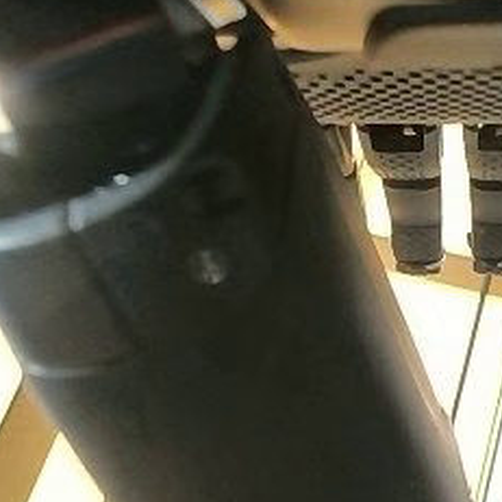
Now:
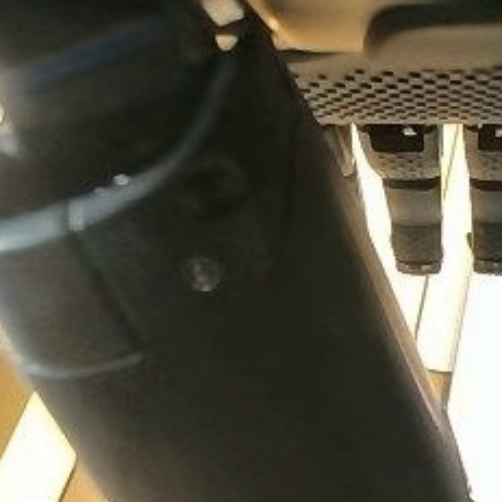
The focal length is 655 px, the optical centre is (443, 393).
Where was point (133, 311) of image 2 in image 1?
on the gripper
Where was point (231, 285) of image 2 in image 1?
on the gripper
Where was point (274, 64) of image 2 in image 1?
on the gripper
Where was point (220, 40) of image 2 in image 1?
on the gripper
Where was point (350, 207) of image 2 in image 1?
on the gripper
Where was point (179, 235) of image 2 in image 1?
on the gripper
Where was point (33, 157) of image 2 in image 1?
on the gripper
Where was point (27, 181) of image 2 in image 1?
on the gripper
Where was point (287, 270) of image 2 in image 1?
on the gripper
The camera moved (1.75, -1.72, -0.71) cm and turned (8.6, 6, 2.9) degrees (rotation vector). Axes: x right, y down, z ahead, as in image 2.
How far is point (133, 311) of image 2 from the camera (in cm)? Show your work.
Same point in image 1: it moves with the camera, so can't triangulate
Depth: about 5.0 cm
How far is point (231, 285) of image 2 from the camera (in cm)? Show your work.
Same point in image 1: it moves with the camera, so can't triangulate
Depth: about 5.1 cm
